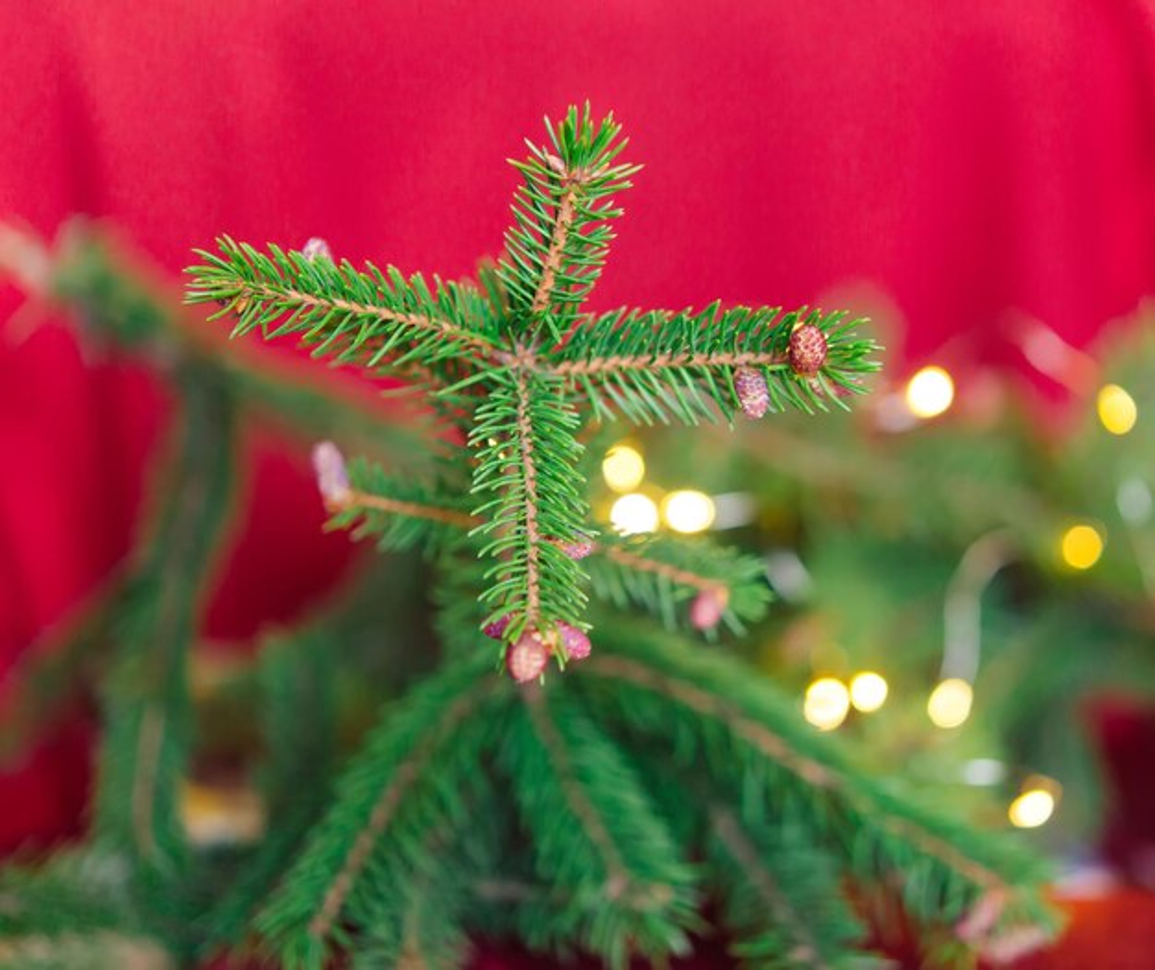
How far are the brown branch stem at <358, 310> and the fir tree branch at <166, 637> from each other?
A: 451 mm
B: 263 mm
B
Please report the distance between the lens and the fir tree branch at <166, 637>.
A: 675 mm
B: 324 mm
A
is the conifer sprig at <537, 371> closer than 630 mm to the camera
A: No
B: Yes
B
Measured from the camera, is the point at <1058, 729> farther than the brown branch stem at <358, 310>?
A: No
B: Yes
B
